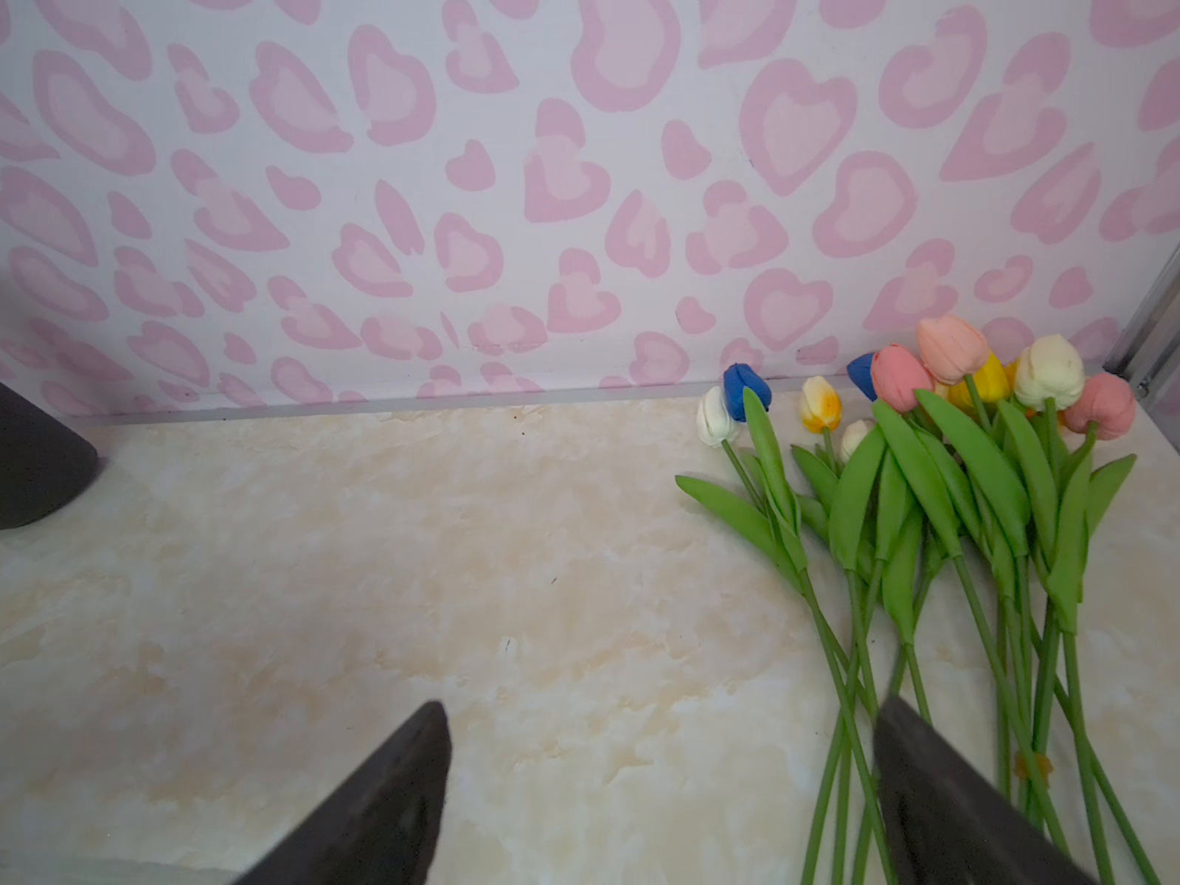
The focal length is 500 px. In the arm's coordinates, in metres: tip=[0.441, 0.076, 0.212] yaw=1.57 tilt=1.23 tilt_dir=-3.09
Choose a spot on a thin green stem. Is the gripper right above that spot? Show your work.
Thin green stem: at (964, 573)
Where the gripper would land: (712, 862)
Offset right in the picture ≈ 0.155 m
Offset up in the picture ≈ 0.115 m
Picture right, in the arm's axes = (cos(yaw), sin(yaw)) = (cos(1.57), sin(1.57)) = (0.001, 1.000)
Picture up, in the arm's axes = (-sin(yaw), cos(yaw)) = (-1.000, 0.001)
Move = offset right * picture right + offset up * picture up = 0.155 * (0.001, 1.000) + 0.115 * (-1.000, 0.001) = (-0.115, 0.155) m
Goal = tip + move = (0.441, 0.076) + (-0.115, 0.155) = (0.326, 0.231) m
Length of the move = sqrt((-0.115)^2 + 0.155^2) = 0.193 m
Lined up (within 0.02 m)? 0.193 >= 0.02, so no
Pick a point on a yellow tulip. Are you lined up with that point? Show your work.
Yellow tulip: at (993, 382)
Where the gripper would land: (712, 862)
Offset right in the picture ≈ 0.201 m
Offset up in the picture ≈ 0.214 m
Picture right, in the arm's axes = (cos(yaw), sin(yaw)) = (cos(1.57), sin(1.57)) = (0.001, 1.000)
Picture up, in the arm's axes = (-sin(yaw), cos(yaw)) = (-1.000, 0.001)
Move = offset right * picture right + offset up * picture up = 0.201 * (0.001, 1.000) + 0.214 * (-1.000, 0.001) = (-0.214, 0.201) m
Goal = tip + move = (0.441, 0.076) + (-0.214, 0.201) = (0.227, 0.277) m
Length of the move = sqrt((-0.214)^2 + 0.201^2) = 0.294 m
Lined up (within 0.02 m)? 0.294 >= 0.02, so no
